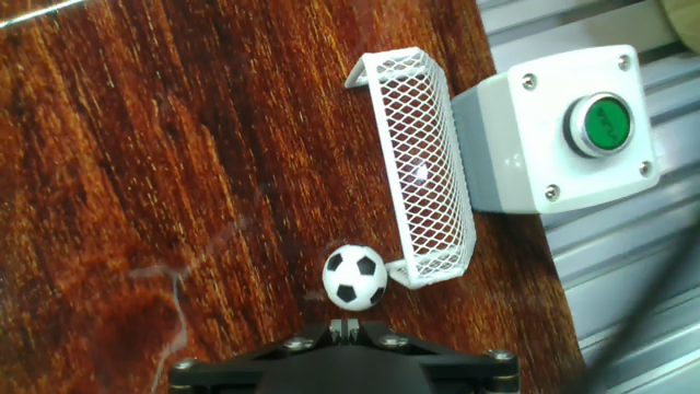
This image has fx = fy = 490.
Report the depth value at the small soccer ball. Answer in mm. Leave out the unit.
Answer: 255
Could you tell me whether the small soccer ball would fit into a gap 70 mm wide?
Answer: yes
